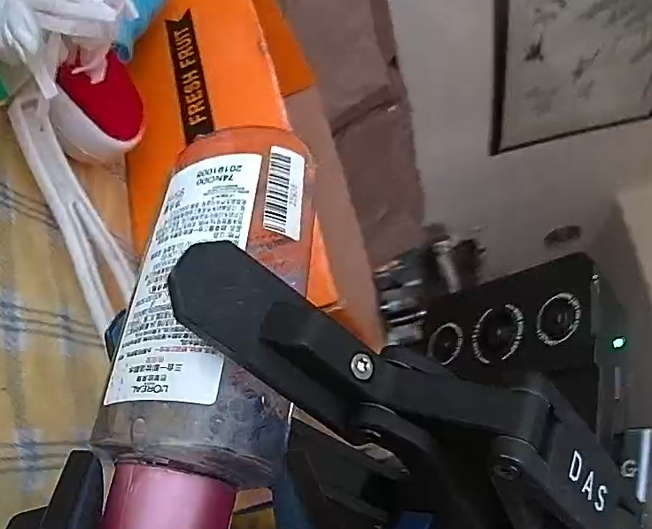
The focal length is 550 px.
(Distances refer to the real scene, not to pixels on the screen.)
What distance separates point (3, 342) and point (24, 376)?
0.44 inches

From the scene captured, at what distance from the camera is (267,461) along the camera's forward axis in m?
0.104

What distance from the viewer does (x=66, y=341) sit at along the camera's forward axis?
0.151 meters

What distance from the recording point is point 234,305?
0.109m

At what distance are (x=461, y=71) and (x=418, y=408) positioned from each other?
1532 mm

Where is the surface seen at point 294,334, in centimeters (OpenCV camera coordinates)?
(-0.6, 1.4, 10.8)

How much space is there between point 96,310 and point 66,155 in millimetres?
60

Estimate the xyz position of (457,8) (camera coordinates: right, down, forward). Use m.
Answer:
(0.365, -0.645, 1.268)

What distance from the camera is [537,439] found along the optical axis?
0.096 meters

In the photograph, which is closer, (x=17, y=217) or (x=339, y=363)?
(x=339, y=363)

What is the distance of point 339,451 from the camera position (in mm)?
135

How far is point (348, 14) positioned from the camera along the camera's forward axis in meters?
1.075

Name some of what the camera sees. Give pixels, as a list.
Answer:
- clear micellar water bottle (203, 430)
- orange fruit box (217, 95)

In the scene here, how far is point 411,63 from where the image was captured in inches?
55.24

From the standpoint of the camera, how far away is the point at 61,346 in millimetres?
149

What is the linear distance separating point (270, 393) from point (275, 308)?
18 millimetres
